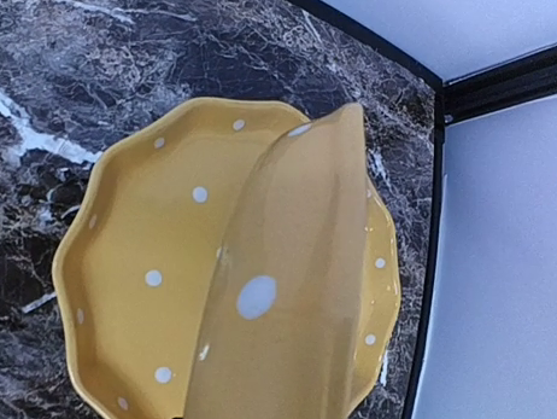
Q: How much further from the lens than the point at (25, 94) is the point at (110, 36)? (Unit: millimetres) Roughly is fine.
A: 26 mm, approximately.
Q: What is the depth value of the point at (52, 118)? (Unit: millimetres) Roughly is fine.
A: Roughly 174 mm.
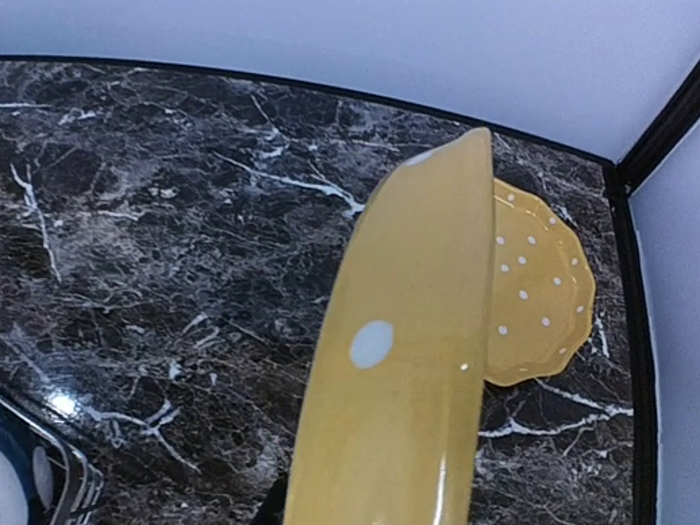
Q: How much further from the lens than the point at (393, 447) is the point at (557, 440)? (Unit: millimetres) Roughly is fine.
A: 272 mm, approximately.
Q: What is the depth value of the point at (152, 249)? (Unit: millimetres) Roughly is fine.
A: Roughly 366 mm.
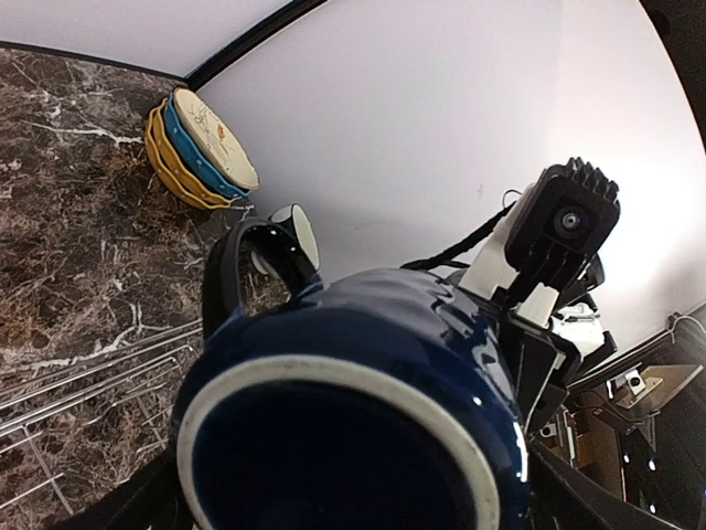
Q: How much further from the lens than the point at (276, 399) is the point at (138, 187)? (Unit: millimetres) Roughly is fine.
A: 360 mm, approximately.
Q: What is the depth value of the point at (239, 451)? (Unit: millimetres) Roughly is fine.
A: Roughly 62 mm.
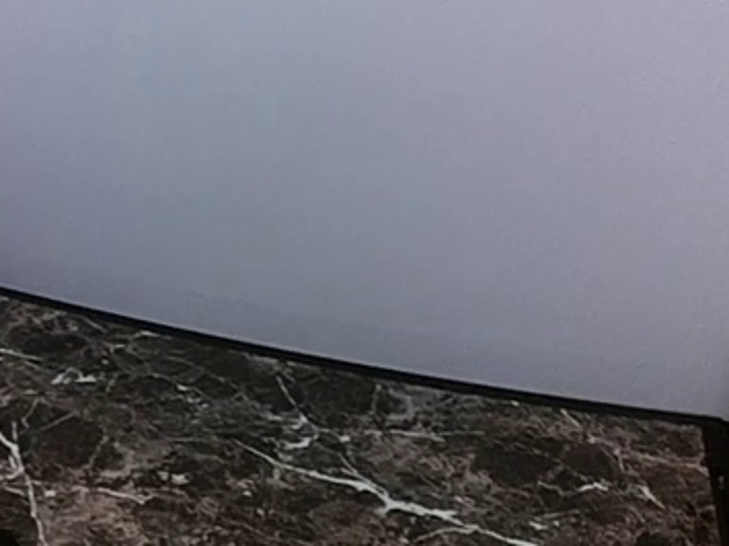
Q: How much further from the lens than the point at (452, 72) is the point at (516, 397)? (Unit: millimetres) Roughly is fine.
A: 116 mm, approximately.
Q: What is the depth value of the point at (676, 261)? (Unit: millimetres) Roughly is fine.
A: Roughly 579 mm.
